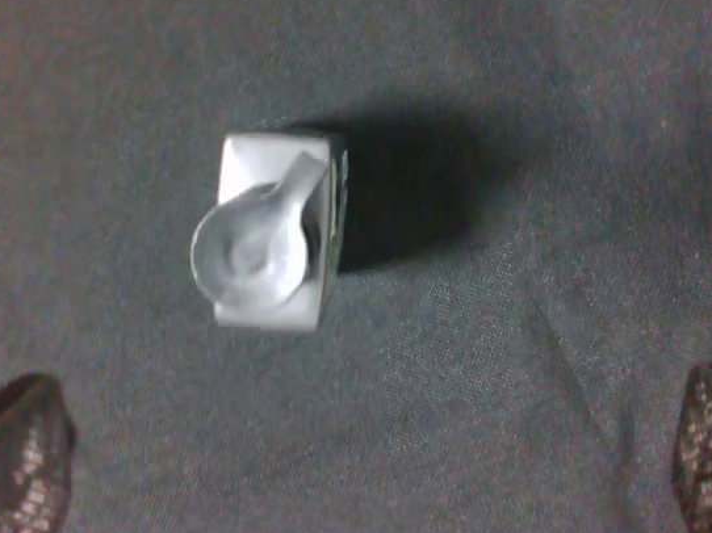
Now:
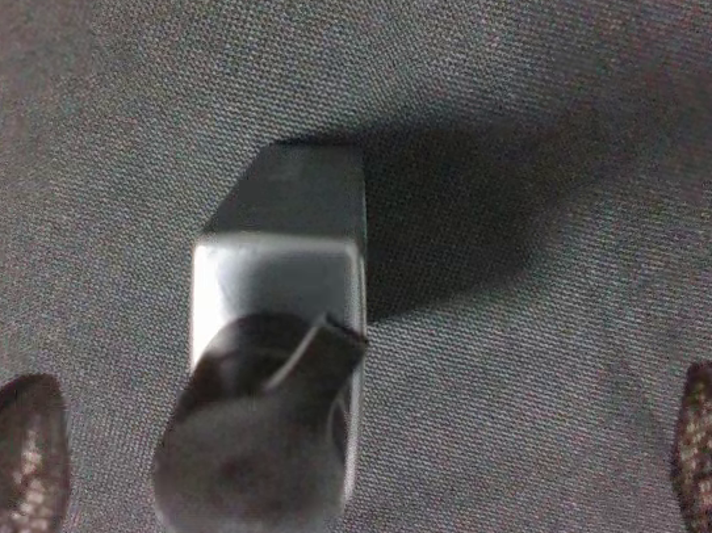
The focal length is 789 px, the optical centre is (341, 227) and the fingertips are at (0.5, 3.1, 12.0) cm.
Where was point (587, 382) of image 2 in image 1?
[513, 328]
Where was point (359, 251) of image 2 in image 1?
[331, 149]
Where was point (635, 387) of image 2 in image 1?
[550, 334]
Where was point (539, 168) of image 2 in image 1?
[476, 153]
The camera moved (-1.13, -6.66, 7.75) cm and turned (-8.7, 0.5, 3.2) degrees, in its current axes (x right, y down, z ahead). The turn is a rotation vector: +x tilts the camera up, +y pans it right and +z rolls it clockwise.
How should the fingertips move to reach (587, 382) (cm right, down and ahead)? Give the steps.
Same point in image 1: (513, 328)
Lens distortion: small
Without the rotation = (513, 328) rotated by (8.7, -0.5, -3.2) degrees = (507, 198)
Parallax in y = 198 − 382 = -184 px
Pixels from centre = 198 − 227 = -29 px
Depth = (focal length × move down − pixels from centre × move ahead) / parallax = (789 × (-6.66) − (-29) × 7.75) / (-184) = (-5254.74 − (-224.75)) / (-184) = -5029.99 / (-184) = 27.3 cm
Right of the camera = (x − centre x) × depth / focal length = (587 − 341) × 27.3 / 789 = 8.5 cm
Down from the camera = (y − centre y) × depth / focal length = (382 − 227) × 27.3 / 789 = 5.4 cm
Offset = (right, down, depth) − fingertips = (8.5, 5.4, 27.3) − (0.5, 3.1, 12.0) = (8.0, 2.3, 15.3) cm
Between the fingers? no
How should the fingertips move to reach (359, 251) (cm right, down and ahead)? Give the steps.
Same point in image 1: (331, 149)
Lens distortion: small
Without the rotation = (331, 149) rotated by (8.7, -0.5, -3.2) degrees = (316, 26)
Parallax in y = 26 − 251 = -225 px
Pixels from centre = 26 − 227 = -201 px
Depth = (focal length × move down − pixels from centre × move ahead) / parallax = (789 × (-6.66) − (-201) × 7.75) / (-225) = (-5254.74 − (-1557.75)) / (-225) = -3696.99 / (-225) = 16.4 cm
Right of the camera = (x − centre x) × depth / focal length = (359 − 341) × 16.4 / 789 = 0.4 cm
Down from the camera = (y − centre y) × depth / focal length = (251 − 227) × 16.4 / 789 = 0.5 cm
Offset = (right, down, depth) − fingertips = (0.4, 0.5, 16.4) − (0.5, 3.1, 12.0) = (-0.1, -2.6, 4.4) cm
Between the fingers? no
